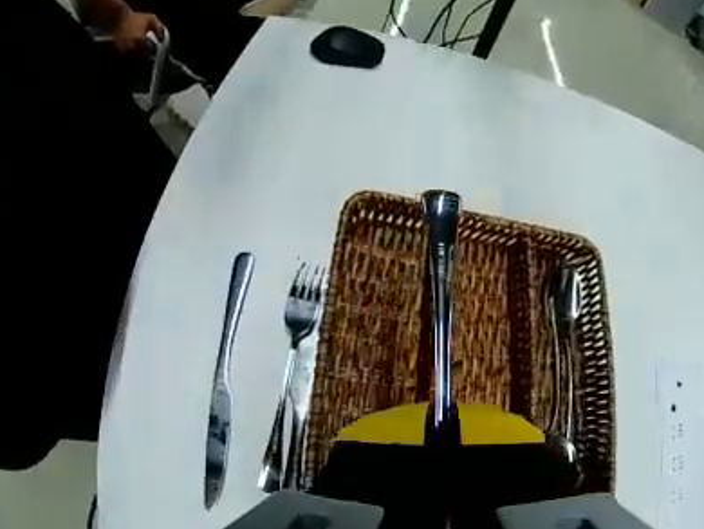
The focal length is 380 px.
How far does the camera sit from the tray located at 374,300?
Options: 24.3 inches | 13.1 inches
13.1 inches
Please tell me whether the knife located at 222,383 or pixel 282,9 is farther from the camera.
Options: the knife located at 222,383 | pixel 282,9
pixel 282,9
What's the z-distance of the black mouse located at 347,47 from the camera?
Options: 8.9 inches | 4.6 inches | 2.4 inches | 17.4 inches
17.4 inches
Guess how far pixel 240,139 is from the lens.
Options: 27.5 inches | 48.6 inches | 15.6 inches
15.6 inches
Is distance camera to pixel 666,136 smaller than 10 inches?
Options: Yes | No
No
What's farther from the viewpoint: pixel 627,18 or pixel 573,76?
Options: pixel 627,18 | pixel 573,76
pixel 627,18
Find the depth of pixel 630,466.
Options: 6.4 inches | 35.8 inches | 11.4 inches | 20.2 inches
11.4 inches
